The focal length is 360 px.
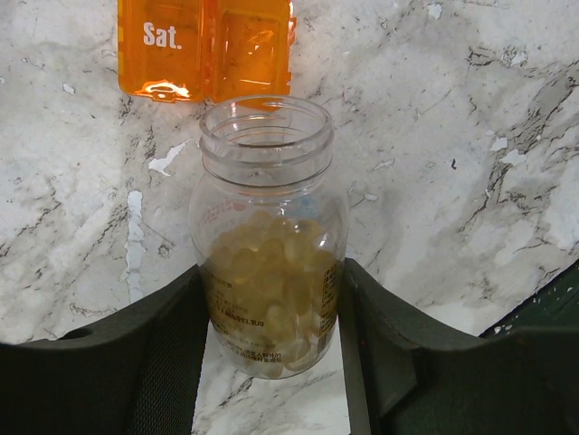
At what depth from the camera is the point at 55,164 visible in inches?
5.62

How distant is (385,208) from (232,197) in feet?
0.29

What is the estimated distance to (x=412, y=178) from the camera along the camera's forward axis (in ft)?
0.54

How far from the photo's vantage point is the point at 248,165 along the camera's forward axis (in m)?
0.10

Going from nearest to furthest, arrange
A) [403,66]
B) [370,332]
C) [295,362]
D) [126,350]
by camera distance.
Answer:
[126,350] → [370,332] → [295,362] → [403,66]

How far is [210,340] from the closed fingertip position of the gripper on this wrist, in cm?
5.6

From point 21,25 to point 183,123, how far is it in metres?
0.07

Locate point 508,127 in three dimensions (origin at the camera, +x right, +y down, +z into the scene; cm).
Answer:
(10.2, -4.5, 16.5)

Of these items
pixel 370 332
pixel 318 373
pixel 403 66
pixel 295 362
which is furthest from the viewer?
pixel 318 373

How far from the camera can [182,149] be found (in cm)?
14.8

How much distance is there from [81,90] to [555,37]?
204mm

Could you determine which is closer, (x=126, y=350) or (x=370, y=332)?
(x=126, y=350)

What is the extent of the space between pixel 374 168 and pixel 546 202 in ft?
0.31

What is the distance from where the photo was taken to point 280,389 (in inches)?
7.28

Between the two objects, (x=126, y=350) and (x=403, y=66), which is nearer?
(x=126, y=350)

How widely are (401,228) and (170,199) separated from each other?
107 mm

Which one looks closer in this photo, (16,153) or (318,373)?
(16,153)

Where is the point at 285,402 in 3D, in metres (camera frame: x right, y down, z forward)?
(-0.004, 0.096, 0.188)

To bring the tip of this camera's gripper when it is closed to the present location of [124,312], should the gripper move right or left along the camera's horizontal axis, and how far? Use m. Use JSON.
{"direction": "left", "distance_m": 0.036}

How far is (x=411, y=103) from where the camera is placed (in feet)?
0.51

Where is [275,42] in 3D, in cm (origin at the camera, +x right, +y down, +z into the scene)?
(-0.6, -6.4, 12.6)

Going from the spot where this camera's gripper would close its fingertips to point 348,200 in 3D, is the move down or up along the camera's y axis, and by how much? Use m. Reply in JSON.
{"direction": "up", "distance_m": 0.028}

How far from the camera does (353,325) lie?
109 mm

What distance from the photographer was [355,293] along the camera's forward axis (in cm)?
10.7

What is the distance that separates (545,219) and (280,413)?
0.564 ft

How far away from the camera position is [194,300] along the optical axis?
112 millimetres

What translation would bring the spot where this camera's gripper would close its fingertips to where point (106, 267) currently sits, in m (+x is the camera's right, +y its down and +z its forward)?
(-0.076, 0.002, 0.007)
